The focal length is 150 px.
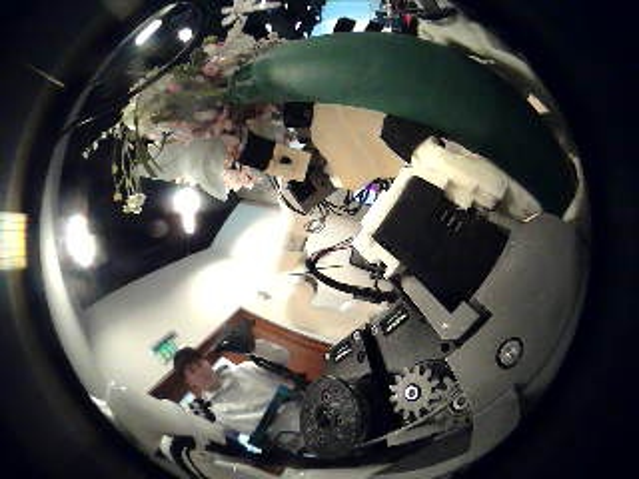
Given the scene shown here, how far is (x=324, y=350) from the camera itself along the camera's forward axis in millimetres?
1304

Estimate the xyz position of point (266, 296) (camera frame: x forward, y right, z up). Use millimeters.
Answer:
(1804, -620, -774)

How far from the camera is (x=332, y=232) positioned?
2.651 metres

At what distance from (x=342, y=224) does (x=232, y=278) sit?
6.700 feet

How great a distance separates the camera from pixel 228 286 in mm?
1833

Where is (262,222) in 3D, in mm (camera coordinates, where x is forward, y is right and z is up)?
(2731, -981, 255)

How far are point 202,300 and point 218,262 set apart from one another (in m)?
0.745

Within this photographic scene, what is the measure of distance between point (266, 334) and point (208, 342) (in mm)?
637

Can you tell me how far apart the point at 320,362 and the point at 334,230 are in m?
2.010

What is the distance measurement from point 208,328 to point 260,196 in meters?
2.325

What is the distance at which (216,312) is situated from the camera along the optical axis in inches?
57.73

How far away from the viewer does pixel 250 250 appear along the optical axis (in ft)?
7.802

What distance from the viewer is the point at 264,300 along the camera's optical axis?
5.742 ft

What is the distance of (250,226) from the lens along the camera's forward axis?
269.4 cm

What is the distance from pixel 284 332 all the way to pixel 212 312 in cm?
89.8

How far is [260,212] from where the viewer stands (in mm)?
2904

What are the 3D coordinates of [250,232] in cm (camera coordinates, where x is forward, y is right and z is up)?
(260.6, -116.7, 6.5)

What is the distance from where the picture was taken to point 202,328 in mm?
1239
